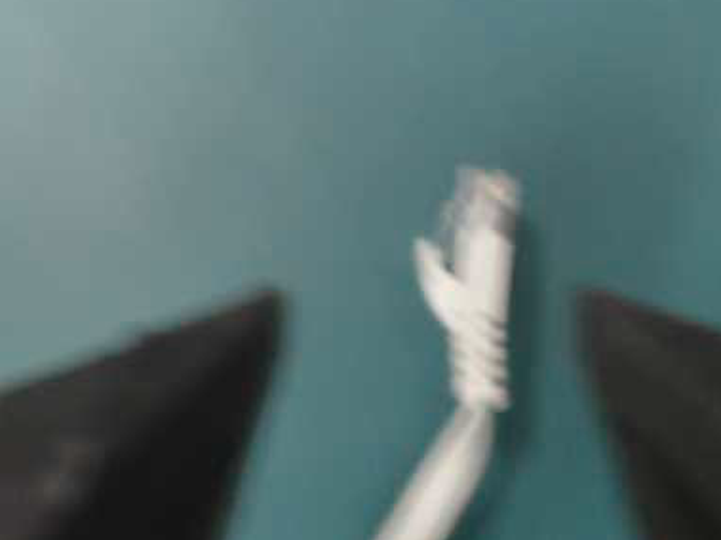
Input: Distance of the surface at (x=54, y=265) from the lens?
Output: 21.7 cm
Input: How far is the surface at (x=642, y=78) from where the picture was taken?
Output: 22.0 cm
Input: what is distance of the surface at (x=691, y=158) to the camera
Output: 21.4 cm
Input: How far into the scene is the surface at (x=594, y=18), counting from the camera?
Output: 22.4 cm
